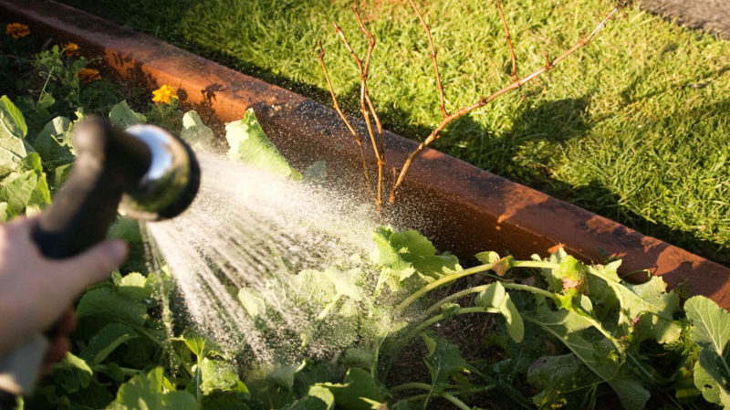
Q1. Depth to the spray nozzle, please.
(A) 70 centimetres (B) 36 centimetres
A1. A

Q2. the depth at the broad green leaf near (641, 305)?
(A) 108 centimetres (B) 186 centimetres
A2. A

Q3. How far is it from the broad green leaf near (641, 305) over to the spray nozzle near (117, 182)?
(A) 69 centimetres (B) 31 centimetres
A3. A

